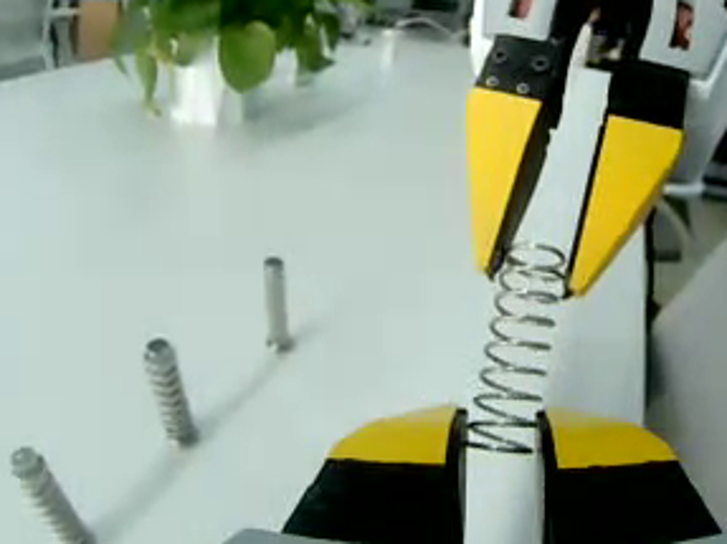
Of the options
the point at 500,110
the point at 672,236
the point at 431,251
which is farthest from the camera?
the point at 672,236

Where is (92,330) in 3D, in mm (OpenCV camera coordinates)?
(-175, 43, 312)

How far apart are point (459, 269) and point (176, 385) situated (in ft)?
0.800

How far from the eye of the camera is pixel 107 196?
1.573 feet

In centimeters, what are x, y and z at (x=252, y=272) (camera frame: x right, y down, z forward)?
(-8.2, 0.2, 38.7)

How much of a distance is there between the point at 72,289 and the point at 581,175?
1.824 ft

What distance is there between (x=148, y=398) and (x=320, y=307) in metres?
0.132

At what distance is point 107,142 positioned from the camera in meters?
0.612

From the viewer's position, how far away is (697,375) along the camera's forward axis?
265mm

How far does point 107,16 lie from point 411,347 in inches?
166.49

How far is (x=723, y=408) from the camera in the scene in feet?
0.762

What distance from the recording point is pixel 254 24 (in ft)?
1.913

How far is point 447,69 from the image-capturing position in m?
1.205

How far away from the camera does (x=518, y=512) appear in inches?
8.56

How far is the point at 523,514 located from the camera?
0.711 ft

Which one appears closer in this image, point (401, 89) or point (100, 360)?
point (100, 360)

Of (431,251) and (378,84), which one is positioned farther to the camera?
(378,84)
